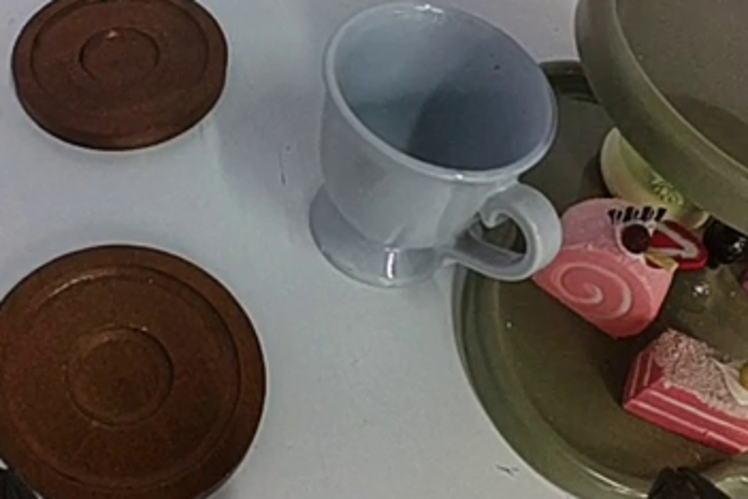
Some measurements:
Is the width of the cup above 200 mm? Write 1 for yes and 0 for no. 0
